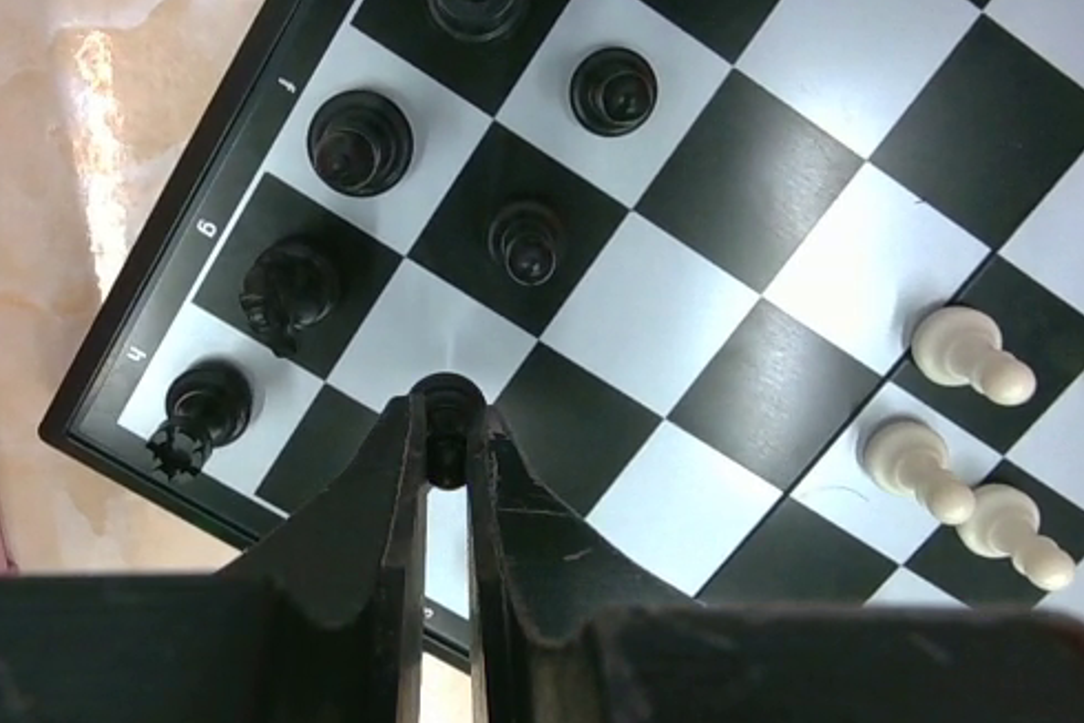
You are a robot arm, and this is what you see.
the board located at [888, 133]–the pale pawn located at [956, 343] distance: 4.2 cm
